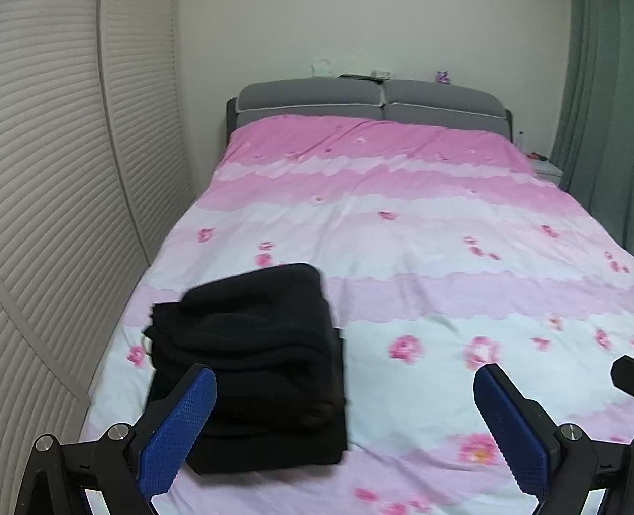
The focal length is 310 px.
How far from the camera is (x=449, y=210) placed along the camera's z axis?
0.915 meters

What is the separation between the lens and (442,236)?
0.793 metres

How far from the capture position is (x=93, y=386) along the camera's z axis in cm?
97.2

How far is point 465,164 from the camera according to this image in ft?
4.182

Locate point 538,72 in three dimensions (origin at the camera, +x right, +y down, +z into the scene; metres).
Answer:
(1.638, -1.474, 1.621)

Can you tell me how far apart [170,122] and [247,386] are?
80.12 inches

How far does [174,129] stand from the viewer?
188.5cm

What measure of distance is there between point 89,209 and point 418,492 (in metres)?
1.458

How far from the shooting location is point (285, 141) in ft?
4.551

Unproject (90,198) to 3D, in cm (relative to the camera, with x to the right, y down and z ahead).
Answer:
(-98.8, -26.9, 107.3)

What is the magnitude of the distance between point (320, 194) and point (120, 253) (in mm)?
1045

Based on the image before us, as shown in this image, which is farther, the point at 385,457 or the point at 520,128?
the point at 520,128

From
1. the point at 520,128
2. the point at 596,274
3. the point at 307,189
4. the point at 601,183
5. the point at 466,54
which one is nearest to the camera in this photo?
the point at 596,274

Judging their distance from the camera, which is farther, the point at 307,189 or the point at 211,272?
the point at 307,189

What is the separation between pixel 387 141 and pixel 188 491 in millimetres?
1466

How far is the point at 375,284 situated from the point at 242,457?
0.457 metres

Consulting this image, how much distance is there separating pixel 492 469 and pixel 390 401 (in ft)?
0.704

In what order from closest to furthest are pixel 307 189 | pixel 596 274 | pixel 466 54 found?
pixel 596 274 < pixel 307 189 < pixel 466 54

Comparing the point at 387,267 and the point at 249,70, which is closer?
the point at 387,267

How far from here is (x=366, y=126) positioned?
1.473 metres

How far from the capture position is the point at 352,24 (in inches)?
64.61

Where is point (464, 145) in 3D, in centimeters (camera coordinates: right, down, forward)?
(73.8, -58.5, 139.7)

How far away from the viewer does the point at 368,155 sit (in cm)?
129.7
